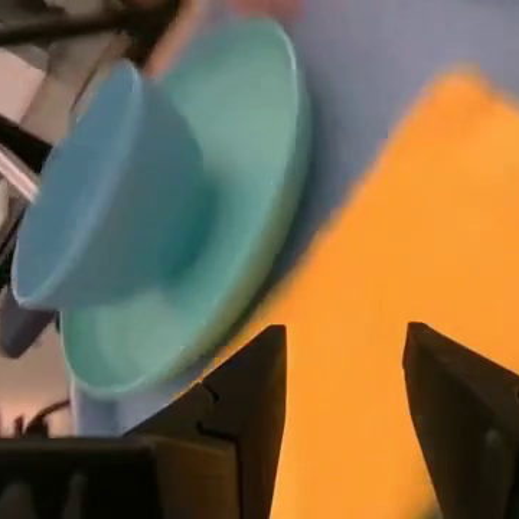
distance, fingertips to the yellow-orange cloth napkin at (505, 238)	8.7 centimeters
